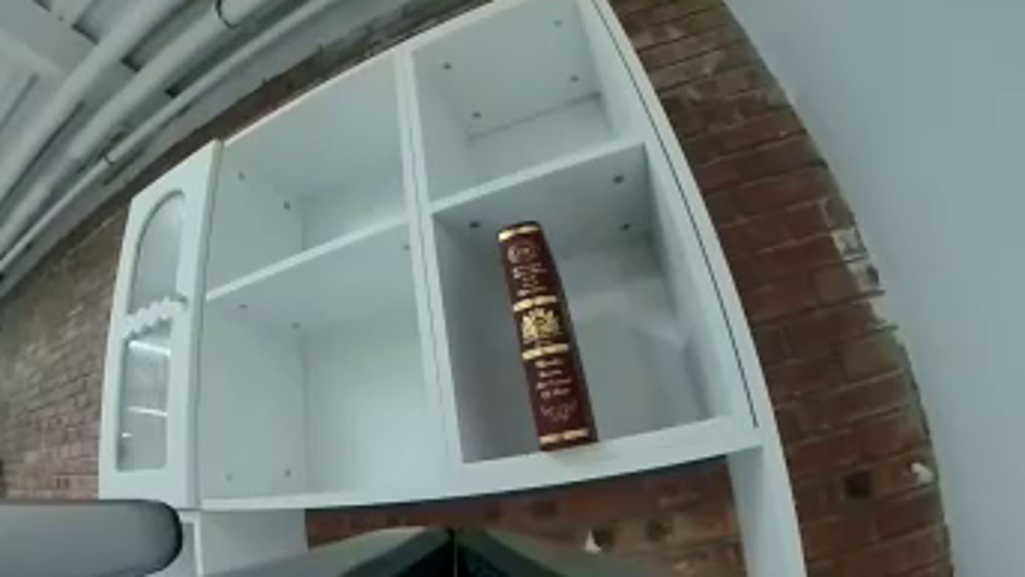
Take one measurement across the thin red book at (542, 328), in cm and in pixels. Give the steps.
Real size: about 21.6 cm
Endpoints: (519, 227), (569, 445)
Apparent size = sqrt((569 - 519)^2 + (445 - 227)^2) = 224 px
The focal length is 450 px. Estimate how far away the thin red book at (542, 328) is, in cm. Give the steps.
Depth = focal length * real size / apparent size = 450 * 21.6 / 224 = 43.4 cm
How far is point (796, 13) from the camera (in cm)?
55.3
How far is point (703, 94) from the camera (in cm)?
74.9
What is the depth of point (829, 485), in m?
0.520
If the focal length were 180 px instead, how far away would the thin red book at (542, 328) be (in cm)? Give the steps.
Depth = focal length * real size / apparent size = 180 * 21.6 / 224 = 17.4 cm
